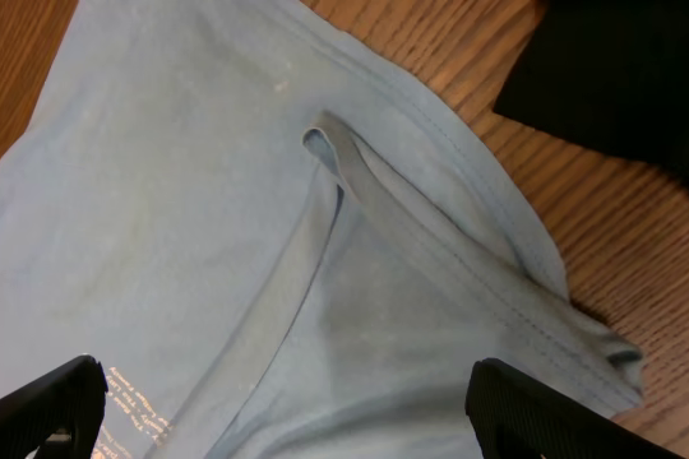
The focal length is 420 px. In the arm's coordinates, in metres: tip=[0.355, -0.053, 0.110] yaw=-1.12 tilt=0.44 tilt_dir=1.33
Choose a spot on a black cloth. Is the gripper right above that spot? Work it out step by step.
Black cloth: pixel (600, 88)
Where the gripper would land: (369, 265)
Offset right in the picture ≈ 0.086 m
Offset up in the picture ≈ 0.078 m
Picture right, in the arm's axes = (cos(yaw), sin(yaw)) = (cos(-1.12), sin(-1.12)) = (0.436, -0.900)
Picture up, in the arm's axes = (-sin(yaw), cos(yaw)) = (0.900, 0.436)
Move = offset right × picture right + offset up × picture up = 0.086 × (0.436, -0.900) + 0.078 × (0.900, 0.436) = (0.108, -0.043) m
New position = tip + move = (0.355, -0.053) + (0.108, -0.043) = (0.463, -0.096) m
Distance to move = √(0.108² + (-0.043)²) = 0.116 m
Lined up (within 0.02 m)? 0.116 ≥ 0.02, so no
